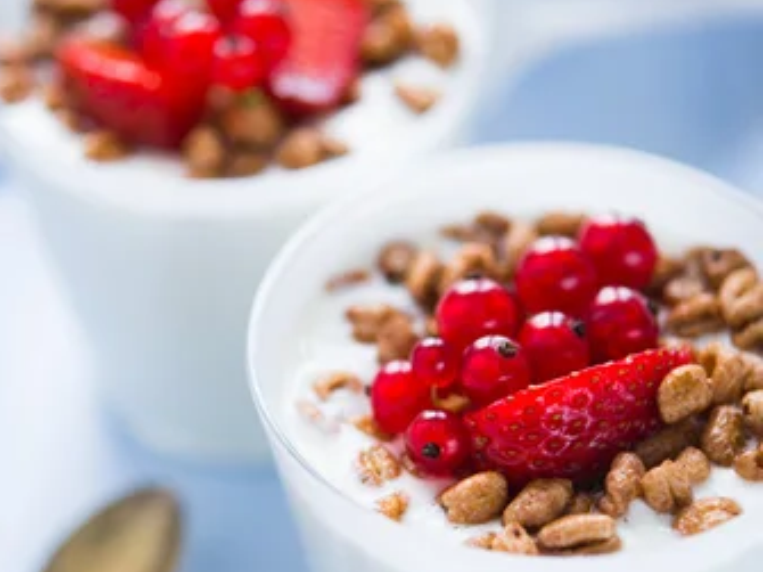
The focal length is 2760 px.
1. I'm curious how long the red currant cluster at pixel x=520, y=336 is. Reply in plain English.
My estimate is 4.4 centimeters.
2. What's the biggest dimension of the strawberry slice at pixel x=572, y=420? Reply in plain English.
Roughly 3.1 centimeters.
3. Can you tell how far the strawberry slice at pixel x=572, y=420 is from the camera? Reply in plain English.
The camera is 35.4 centimeters from the strawberry slice at pixel x=572, y=420.
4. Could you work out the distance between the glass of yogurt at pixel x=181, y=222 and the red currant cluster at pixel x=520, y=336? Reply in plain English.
About 6.5 centimeters, straight-line.
